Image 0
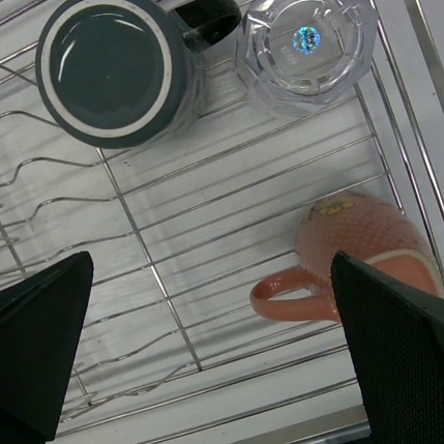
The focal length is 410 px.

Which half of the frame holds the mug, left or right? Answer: Left
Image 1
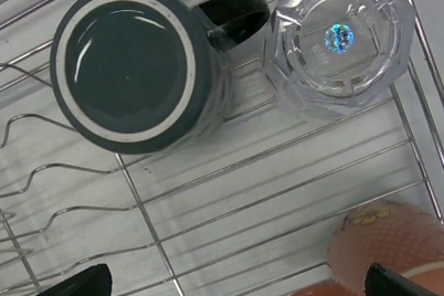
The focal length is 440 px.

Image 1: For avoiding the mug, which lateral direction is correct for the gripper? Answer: Right
